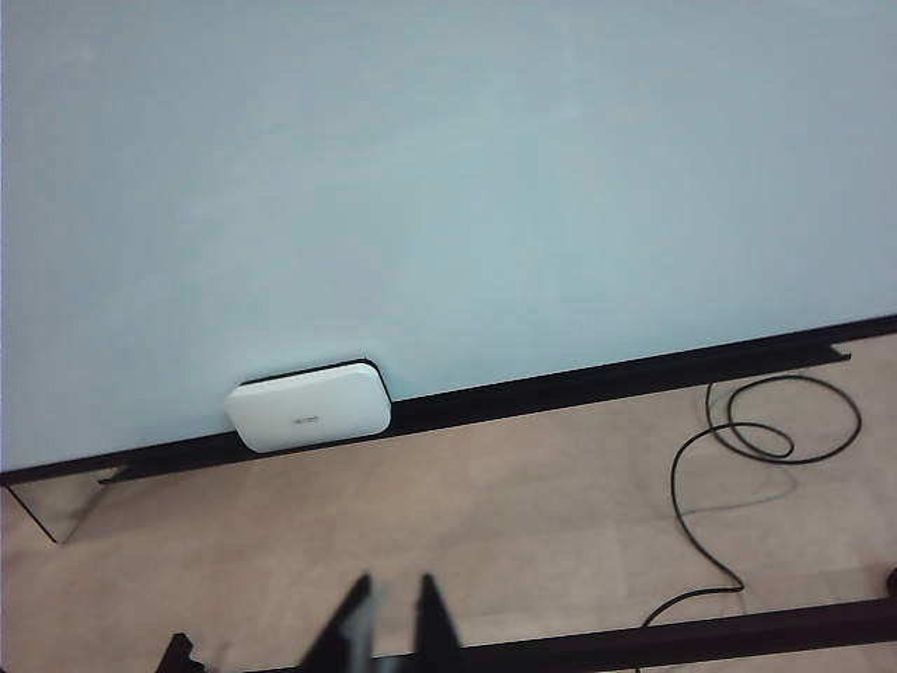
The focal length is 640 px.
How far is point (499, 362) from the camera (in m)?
0.50
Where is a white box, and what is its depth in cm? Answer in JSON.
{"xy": [310, 404], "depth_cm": 50.3}
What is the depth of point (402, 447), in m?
1.61
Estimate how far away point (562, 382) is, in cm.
49.7
